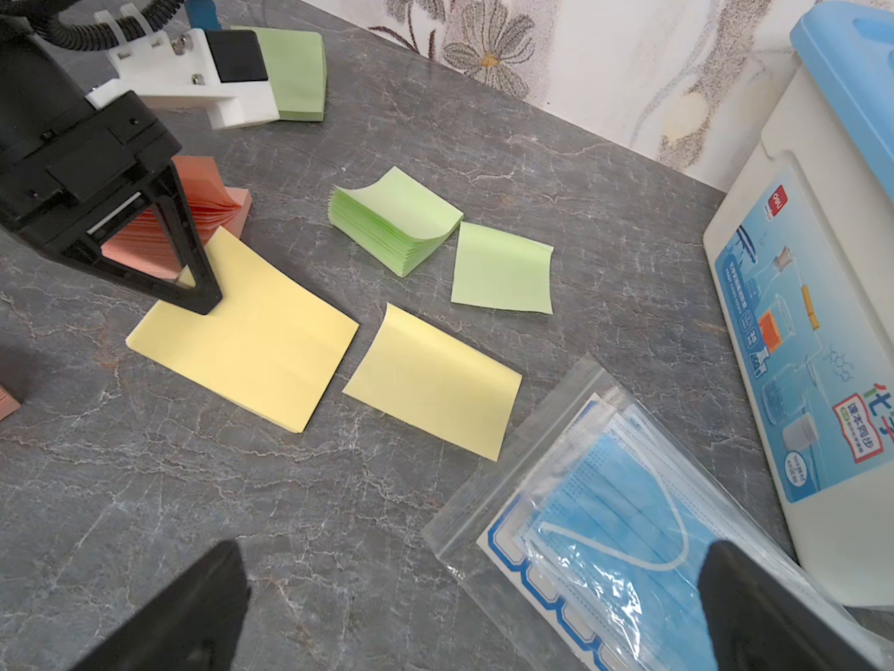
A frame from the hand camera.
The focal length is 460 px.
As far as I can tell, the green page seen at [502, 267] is 380 mm from the camera.
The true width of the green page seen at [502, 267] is 78 mm.
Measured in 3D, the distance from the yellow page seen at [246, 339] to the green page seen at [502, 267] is 195 mm.
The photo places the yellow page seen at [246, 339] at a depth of 295 mm.
